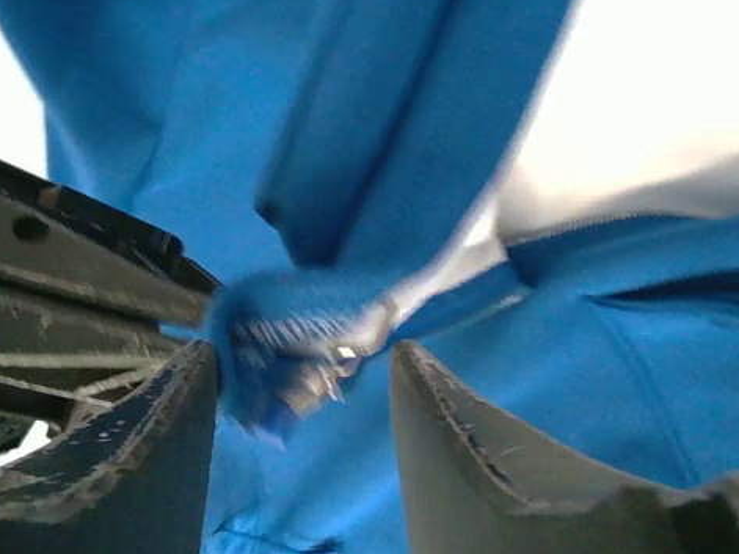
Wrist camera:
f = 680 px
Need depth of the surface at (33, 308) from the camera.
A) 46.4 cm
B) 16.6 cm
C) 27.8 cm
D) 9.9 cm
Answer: B
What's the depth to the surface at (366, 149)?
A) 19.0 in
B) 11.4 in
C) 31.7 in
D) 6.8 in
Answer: D
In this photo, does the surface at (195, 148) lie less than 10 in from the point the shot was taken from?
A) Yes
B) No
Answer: B
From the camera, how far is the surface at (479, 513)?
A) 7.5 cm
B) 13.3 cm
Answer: A
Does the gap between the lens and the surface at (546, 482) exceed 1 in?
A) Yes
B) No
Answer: A
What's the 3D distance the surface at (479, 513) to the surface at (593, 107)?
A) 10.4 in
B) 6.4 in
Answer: A
